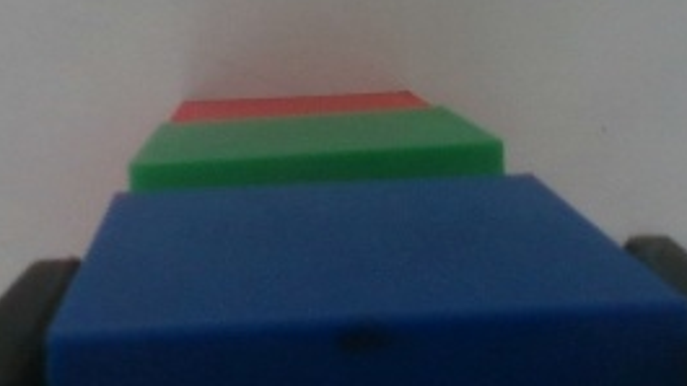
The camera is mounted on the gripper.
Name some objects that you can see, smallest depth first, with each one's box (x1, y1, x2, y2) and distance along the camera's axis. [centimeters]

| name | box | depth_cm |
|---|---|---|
| green block | [130, 106, 503, 192] | 20.5 |
| red block | [171, 91, 428, 122] | 23.9 |

